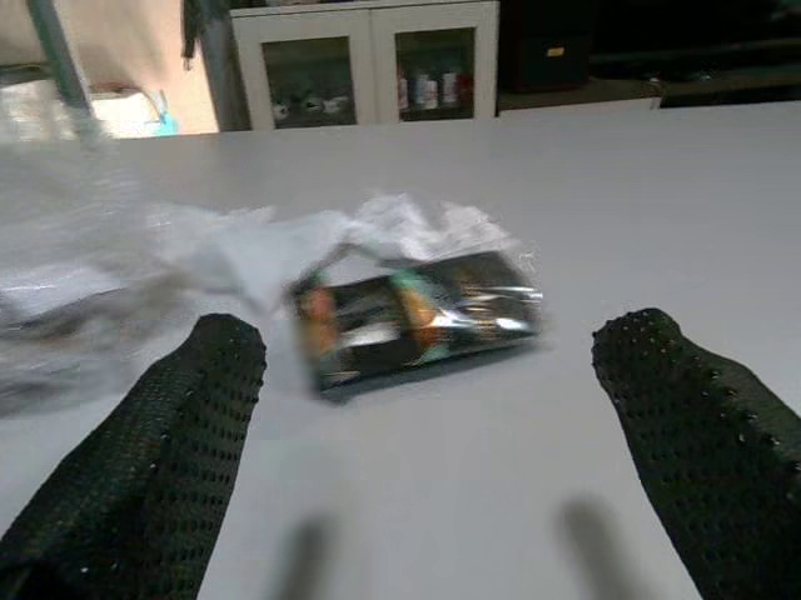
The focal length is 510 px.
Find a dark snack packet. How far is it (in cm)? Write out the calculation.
Location: (421, 315)
Endpoints: (302, 338), (527, 283)
Apparent size = sqrt((527 - 302)^2 + (338 - 283)^2) = 232 px
Real size: about 10.1 cm
Distance = focal length * real size / apparent size = 510 * 10.1 / 232 = 22.2 cm
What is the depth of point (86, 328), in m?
0.21
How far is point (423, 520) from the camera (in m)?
0.15
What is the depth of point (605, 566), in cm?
12.9
